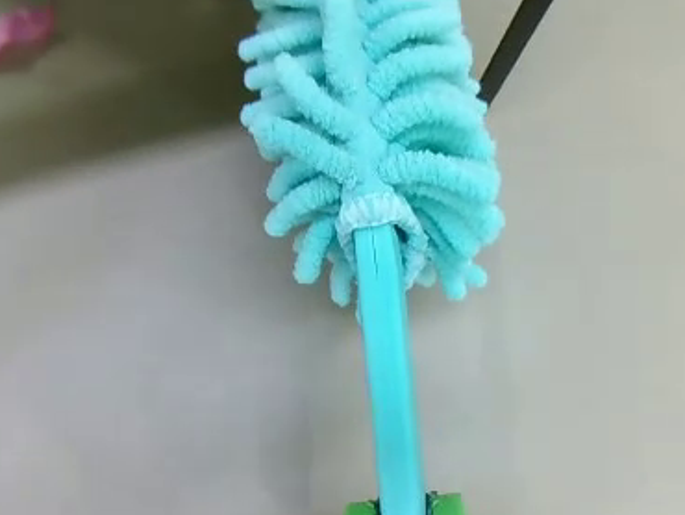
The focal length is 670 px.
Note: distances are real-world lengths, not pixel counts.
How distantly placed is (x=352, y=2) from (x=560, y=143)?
161mm

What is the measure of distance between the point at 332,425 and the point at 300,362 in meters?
0.026

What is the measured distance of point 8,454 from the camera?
221 millimetres

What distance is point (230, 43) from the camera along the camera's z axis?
0.275 m

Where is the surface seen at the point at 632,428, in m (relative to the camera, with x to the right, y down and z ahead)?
(0.118, 0.067, 0.250)

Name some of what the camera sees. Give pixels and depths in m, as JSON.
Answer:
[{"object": "teal fluffy duster", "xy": [371, 86], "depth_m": 0.143}]

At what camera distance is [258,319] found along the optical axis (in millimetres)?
245

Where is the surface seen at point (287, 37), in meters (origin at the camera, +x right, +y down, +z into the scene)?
(-0.012, -0.050, 0.148)

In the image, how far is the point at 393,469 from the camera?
0.129 metres

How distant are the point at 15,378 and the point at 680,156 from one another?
301mm

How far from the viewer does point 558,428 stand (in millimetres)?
246

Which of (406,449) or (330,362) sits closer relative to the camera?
(406,449)

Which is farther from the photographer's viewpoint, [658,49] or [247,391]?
[658,49]

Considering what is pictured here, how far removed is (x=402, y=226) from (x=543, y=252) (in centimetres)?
13.7

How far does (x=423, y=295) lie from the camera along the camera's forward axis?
0.254 metres

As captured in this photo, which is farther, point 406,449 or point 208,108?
point 208,108

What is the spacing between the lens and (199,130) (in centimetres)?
26.3

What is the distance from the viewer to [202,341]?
0.789 ft
